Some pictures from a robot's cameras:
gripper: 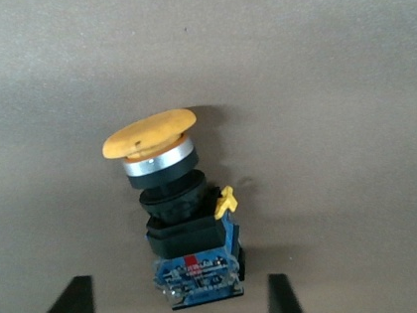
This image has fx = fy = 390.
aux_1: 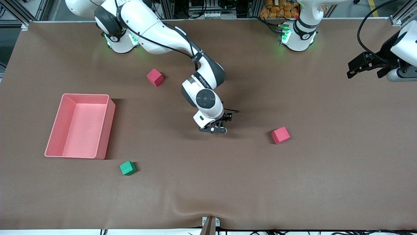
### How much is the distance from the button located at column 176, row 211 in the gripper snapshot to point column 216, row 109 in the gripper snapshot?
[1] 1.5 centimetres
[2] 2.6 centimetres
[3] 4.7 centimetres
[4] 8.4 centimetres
3

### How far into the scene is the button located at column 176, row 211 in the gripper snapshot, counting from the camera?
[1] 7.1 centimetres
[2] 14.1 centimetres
2

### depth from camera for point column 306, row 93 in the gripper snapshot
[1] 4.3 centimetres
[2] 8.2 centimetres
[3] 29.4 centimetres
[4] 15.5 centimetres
4

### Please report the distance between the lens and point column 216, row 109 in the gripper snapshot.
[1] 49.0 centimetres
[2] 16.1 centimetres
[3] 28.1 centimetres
2

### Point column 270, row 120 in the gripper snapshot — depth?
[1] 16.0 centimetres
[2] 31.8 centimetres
1

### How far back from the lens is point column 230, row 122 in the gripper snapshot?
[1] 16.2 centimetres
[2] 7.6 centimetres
1

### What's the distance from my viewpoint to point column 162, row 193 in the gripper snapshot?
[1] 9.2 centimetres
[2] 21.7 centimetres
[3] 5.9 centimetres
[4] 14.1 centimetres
4

